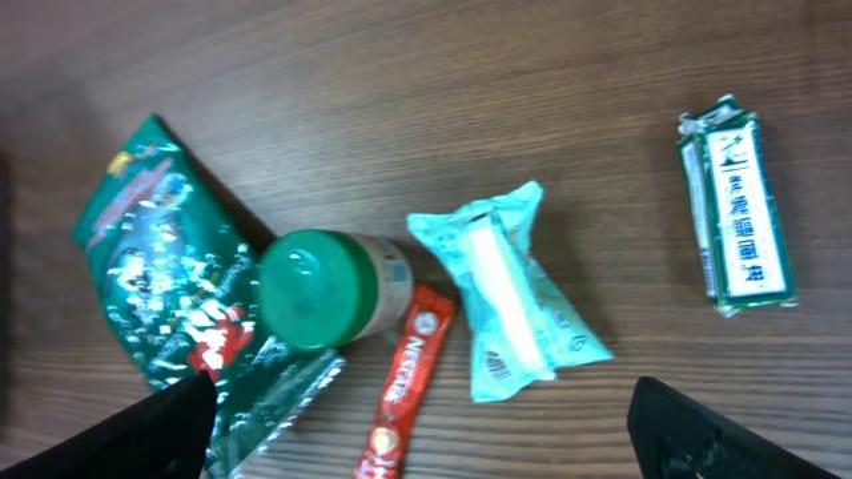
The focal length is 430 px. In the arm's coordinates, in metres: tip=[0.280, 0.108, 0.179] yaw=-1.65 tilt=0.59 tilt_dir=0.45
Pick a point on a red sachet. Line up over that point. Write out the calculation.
Red sachet: pixel (430, 312)
Going straight down, the gripper lands at: (509, 324)
Error right in the image: about -0.056 m
Error up in the image: about 0.001 m
Image right, in the arm's axes = (cos(yaw), sin(yaw)) = (cos(-1.65), sin(-1.65)) = (-0.079, -0.997)
Image up, in the arm's axes = (-sin(yaw), cos(yaw)) = (0.997, -0.079)
Move = error right * image right + error up * image up = -0.056 * (-0.079, -0.997) + 0.001 * (0.997, -0.079) = (0.005, 0.056) m
Goal = tip + move = (0.280, 0.108) + (0.005, 0.056) = (0.285, 0.164) m
Distance to move = sqrt(0.005^2 + 0.056^2) = 0.056 m
Lined up to begin with (within 0.02 m)? 0.056 >= 0.02, so no
